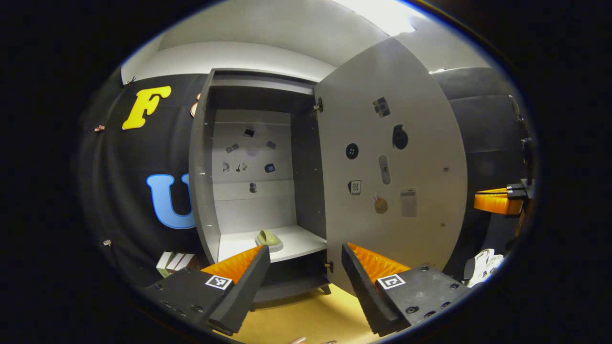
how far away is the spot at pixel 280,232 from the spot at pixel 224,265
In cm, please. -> About 54.8 centimeters
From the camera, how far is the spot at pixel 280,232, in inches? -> About 23.6 inches
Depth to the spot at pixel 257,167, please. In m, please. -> About 0.667 meters
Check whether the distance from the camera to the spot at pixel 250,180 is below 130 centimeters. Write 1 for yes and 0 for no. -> 1
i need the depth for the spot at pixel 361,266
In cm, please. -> About 9.5 centimeters
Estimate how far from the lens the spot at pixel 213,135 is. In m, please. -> About 0.572 meters
